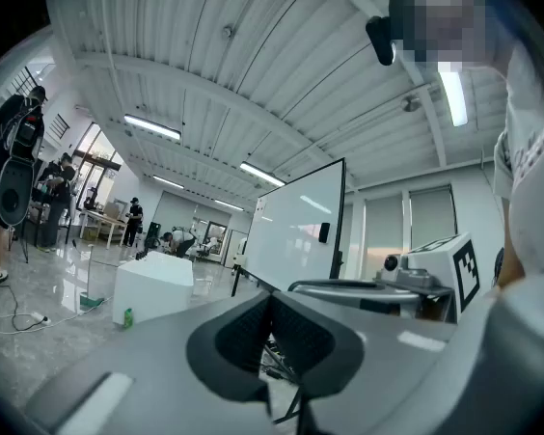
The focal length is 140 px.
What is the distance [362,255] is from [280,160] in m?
2.362

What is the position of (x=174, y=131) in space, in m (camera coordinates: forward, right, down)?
(1.912, -1.570, -1.409)

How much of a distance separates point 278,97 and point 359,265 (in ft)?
9.573

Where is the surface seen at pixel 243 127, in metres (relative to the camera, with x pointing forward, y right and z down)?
(2.116, -0.448, -1.441)

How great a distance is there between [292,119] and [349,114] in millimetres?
748

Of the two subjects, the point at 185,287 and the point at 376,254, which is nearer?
the point at 185,287

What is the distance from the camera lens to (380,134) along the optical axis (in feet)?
5.267

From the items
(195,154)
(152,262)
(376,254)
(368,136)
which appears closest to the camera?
(152,262)

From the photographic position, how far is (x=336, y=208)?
28.38 inches

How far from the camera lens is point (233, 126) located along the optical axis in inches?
83.69

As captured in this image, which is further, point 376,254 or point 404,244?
point 376,254

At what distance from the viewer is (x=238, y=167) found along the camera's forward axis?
323.8 cm

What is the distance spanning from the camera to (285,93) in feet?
4.767

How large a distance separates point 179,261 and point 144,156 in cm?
355.3

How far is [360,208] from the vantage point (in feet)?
8.794

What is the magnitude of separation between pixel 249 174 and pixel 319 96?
2.357 meters

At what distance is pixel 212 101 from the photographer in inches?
66.10

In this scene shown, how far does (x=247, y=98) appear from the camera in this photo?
1601 millimetres

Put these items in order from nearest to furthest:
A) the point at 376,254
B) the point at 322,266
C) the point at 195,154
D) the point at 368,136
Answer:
the point at 322,266, the point at 368,136, the point at 376,254, the point at 195,154

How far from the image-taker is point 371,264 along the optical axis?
2341 mm

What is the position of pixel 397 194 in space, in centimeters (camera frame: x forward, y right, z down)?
(225.2, 237.1, -46.1)

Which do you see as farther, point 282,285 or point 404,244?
point 404,244

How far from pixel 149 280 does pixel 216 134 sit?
2.422 meters
